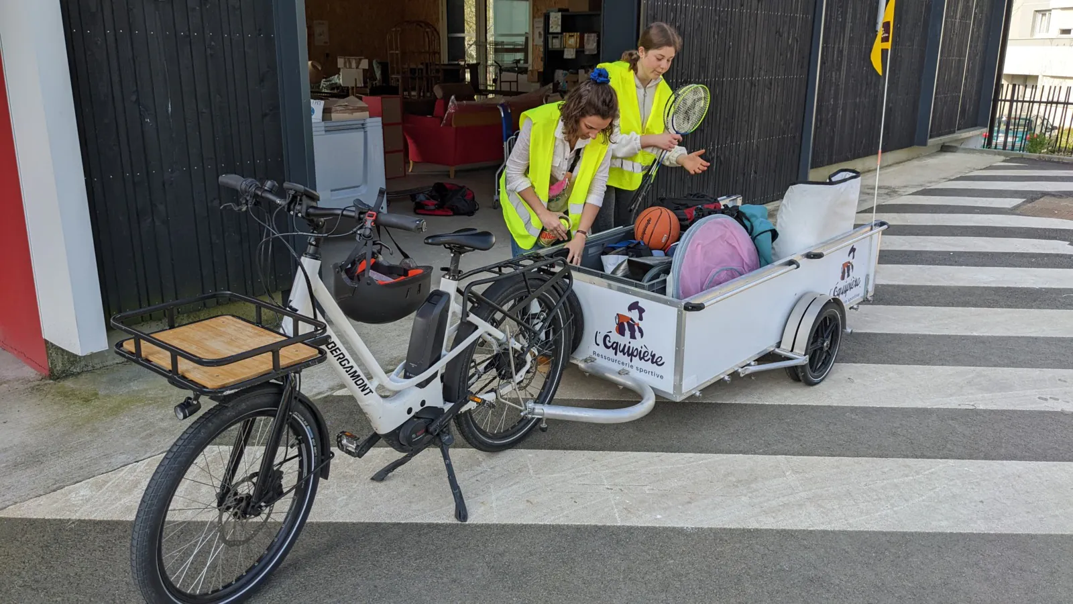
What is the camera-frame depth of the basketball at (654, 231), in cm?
478.1
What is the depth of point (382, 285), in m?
3.117
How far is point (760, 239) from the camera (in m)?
4.820
